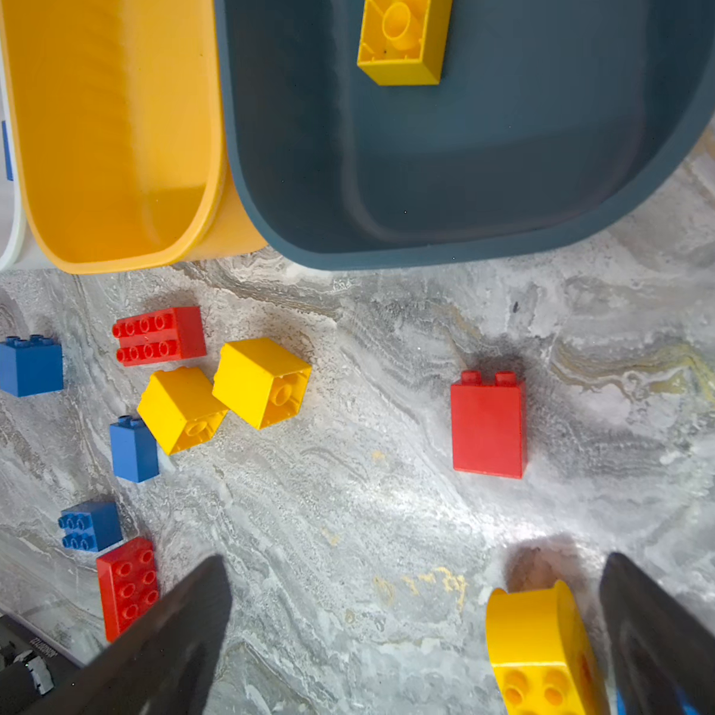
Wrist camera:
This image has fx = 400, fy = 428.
(1) Quick one: in the image, is the red plastic brick @ (489,440) down or up from the dark teal plastic tub @ (501,162)?
Solution: down
(2) Farther from the gripper's fingertips: the yellow brick @ (179,410) or the yellow lego @ (263,376)?
Solution: yellow brick
(3) Assuming the red plastic brick @ (489,440) does not move, does the gripper need to slide leftward to line up with it?
Solution: No.
(4) Can you tell me whether moving the gripper 3 cm forward would bring its fingertips beyond the red plastic brick @ (489,440)?
Solution: No.
